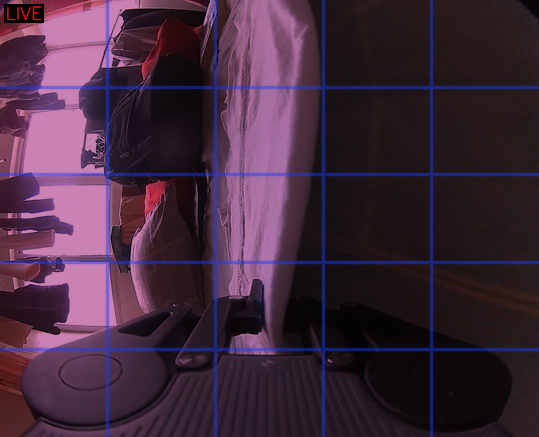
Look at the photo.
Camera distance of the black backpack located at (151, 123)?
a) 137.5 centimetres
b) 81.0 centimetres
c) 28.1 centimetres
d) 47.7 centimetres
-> d
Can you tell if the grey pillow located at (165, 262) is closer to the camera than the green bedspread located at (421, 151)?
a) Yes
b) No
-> b
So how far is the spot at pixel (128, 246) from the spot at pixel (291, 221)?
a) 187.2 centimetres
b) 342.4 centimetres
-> a
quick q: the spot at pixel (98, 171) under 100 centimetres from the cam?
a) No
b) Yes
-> a
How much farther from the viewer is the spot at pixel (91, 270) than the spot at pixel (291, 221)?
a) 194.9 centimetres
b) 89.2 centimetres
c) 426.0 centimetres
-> a
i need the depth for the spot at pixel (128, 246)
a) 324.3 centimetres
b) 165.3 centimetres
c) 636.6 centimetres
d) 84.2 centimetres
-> b
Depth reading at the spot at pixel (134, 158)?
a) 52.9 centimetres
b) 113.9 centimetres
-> a
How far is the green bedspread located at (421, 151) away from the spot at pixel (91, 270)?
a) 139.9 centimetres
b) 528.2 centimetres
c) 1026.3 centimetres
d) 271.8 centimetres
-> d
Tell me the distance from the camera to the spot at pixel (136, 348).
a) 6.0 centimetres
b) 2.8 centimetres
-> a
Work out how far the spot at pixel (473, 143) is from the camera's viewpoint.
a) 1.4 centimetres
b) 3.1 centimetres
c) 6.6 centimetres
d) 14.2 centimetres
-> c
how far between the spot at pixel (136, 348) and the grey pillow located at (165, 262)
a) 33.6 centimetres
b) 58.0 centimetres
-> b
